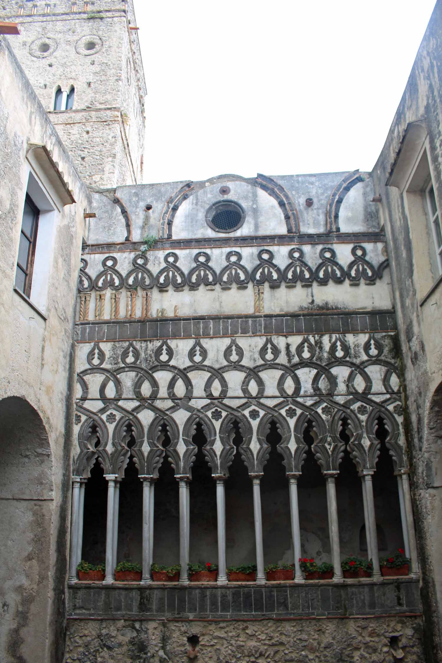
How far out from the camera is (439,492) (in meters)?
7.54

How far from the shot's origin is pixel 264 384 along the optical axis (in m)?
8.77

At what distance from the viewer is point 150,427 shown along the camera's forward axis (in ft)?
28.6

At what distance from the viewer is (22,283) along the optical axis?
26.4ft

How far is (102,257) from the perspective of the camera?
9805mm

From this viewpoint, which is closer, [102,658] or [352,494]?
[102,658]

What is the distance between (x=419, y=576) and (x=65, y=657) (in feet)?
16.2

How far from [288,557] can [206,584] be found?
2.35 meters

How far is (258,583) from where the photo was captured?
26.1 ft

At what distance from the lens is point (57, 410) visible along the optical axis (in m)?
8.30

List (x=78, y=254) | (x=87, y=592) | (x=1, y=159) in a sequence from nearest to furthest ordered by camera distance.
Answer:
1. (x=1, y=159)
2. (x=87, y=592)
3. (x=78, y=254)

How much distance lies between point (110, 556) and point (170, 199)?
586 cm

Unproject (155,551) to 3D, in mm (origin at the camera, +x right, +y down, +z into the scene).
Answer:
(-1142, 3832, 10062)

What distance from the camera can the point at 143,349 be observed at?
29.9 ft

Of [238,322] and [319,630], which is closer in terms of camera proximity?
[319,630]

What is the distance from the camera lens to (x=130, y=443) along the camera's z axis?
33.0 feet

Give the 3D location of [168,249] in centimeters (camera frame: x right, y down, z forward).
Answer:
(-88, -138, 974)

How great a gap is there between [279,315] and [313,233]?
5.29 feet

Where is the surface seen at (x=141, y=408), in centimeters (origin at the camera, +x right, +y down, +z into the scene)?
(-121, 117, 880)

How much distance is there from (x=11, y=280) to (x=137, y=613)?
4793 millimetres

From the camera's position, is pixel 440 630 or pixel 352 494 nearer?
pixel 440 630

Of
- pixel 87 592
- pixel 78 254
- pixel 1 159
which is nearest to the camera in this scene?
pixel 1 159

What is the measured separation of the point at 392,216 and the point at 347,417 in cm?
318
